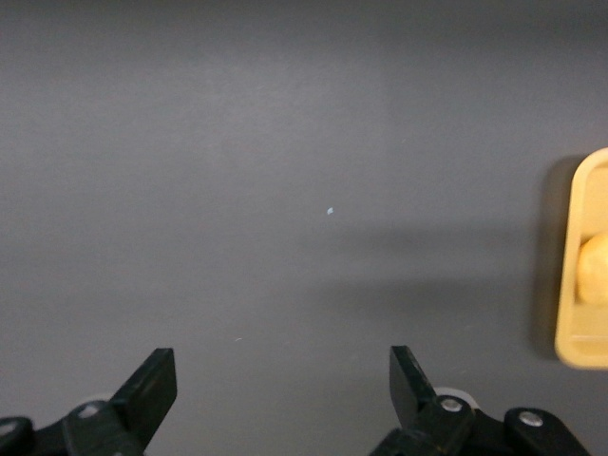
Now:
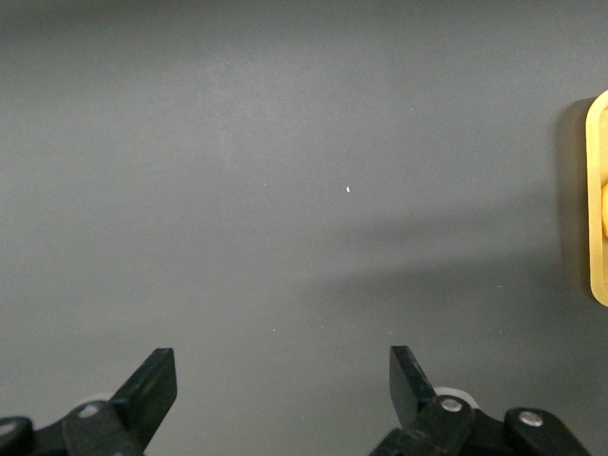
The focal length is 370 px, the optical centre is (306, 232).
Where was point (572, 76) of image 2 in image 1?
[566, 130]
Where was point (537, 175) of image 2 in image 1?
[519, 222]
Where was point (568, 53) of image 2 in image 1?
[565, 107]
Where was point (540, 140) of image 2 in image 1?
[526, 188]
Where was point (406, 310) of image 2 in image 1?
[372, 336]
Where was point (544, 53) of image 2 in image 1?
[542, 103]
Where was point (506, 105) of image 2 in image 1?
[498, 149]
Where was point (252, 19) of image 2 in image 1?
[256, 27]
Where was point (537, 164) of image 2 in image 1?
[520, 212]
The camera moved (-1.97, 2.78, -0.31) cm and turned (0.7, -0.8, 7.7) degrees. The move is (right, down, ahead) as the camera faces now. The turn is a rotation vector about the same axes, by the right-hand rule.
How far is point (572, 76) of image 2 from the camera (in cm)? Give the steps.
In image 1: (566, 130)
Lens distortion: small
Corrected for the turn = (566, 130) rotated by (-0.7, 0.8, -7.7) degrees = (557, 99)
Parallax in y = 99 - 76 = 23 px
Pixels from centre = 99 - 232 = -133 px
Depth = (focal length * move down - pixels from centre * move ahead) / parallax = (370 * 2.78 - (-133) * (-0.31)) / 23 = (1028.6 - 41.23) / 23 = 987.37 / 23 = 42.9 cm
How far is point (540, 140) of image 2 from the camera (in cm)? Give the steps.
In image 1: (526, 188)
Lens distortion: small
Corrected for the turn = (526, 188) rotated by (-0.7, 0.8, -7.7) degrees = (525, 163)
Parallax in y = 163 - 140 = 23 px
Pixels from centre = 163 - 232 = -69 px
Depth = (focal length * move down - pixels from centre * move ahead) / parallax = (370 * 2.78 - (-69) * (-0.31)) / 23 = (1028.6 - 21.39) / 23 = 1007.21 / 23 = 43.8 cm
